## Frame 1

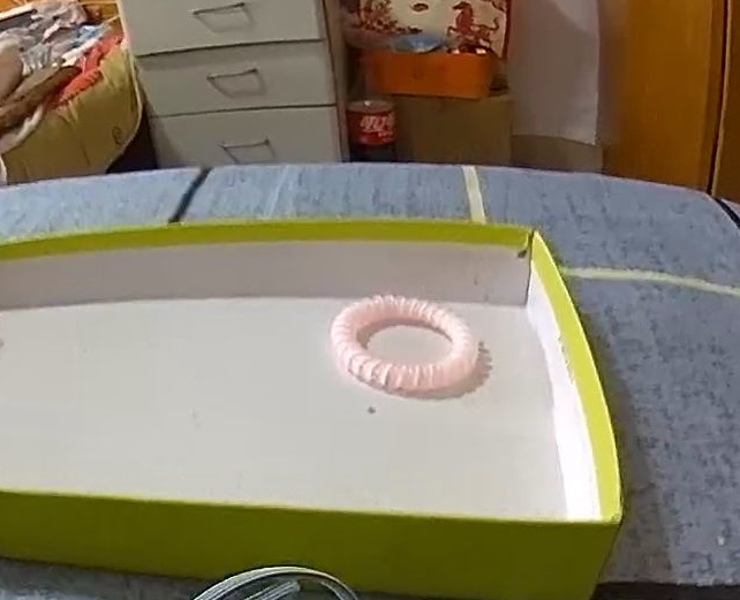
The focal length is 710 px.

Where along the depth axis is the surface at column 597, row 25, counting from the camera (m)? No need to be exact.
1.63 m

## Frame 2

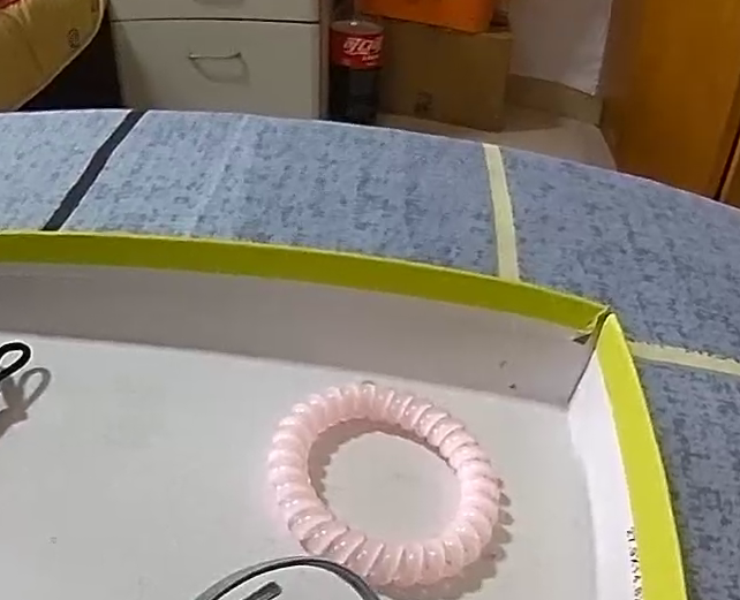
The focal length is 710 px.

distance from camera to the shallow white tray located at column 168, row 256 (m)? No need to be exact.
0.18 m

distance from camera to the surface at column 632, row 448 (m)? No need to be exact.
0.15 m

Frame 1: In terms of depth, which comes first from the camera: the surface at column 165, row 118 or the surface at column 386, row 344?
the surface at column 386, row 344

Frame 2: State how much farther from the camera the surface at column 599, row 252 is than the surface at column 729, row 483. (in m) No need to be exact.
0.07 m

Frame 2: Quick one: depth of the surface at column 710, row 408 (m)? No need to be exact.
0.20 m

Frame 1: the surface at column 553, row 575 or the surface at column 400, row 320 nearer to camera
the surface at column 553, row 575

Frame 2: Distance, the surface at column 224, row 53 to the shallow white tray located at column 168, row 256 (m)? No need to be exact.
1.17 m

